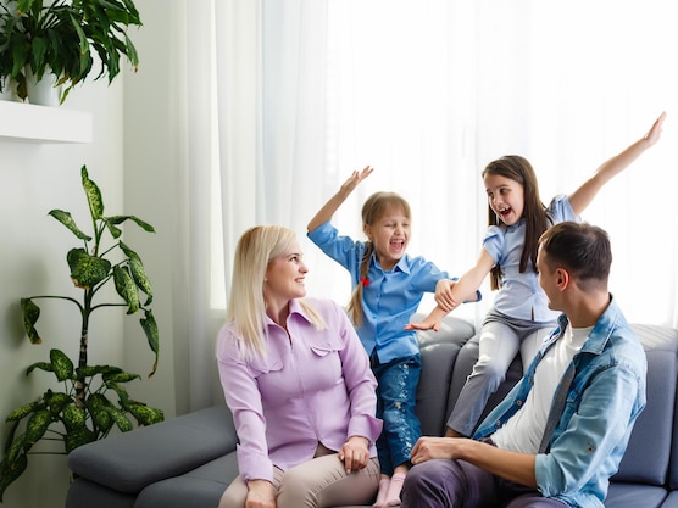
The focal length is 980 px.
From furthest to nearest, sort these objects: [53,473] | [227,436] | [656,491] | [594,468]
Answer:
[53,473]
[227,436]
[656,491]
[594,468]

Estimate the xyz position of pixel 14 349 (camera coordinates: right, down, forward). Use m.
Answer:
(-1.23, 0.36, 3.68)

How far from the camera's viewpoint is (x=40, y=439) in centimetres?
378

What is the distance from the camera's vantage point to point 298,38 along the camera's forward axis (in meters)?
3.81

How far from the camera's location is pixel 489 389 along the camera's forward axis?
118 inches

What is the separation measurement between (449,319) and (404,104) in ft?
2.70

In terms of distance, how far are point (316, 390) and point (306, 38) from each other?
1.54 meters

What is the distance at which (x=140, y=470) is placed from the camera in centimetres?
296

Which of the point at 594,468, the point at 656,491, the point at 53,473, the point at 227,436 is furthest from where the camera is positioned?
the point at 53,473

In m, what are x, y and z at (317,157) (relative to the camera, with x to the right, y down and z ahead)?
(-0.08, -0.37, 3.77)

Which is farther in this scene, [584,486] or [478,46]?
[478,46]

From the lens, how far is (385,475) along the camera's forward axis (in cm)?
288

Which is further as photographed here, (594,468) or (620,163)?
(620,163)

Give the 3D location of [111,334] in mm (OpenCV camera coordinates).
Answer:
(-989, 350, 4237)

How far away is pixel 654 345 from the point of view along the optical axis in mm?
2993

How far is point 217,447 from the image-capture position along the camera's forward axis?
325cm

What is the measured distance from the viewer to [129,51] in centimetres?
357

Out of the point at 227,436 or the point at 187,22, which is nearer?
the point at 227,436

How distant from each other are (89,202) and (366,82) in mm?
1139

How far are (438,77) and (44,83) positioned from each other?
1432 millimetres

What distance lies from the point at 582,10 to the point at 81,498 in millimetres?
2283

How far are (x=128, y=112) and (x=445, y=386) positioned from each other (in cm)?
193

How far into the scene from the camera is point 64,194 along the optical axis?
12.8 feet
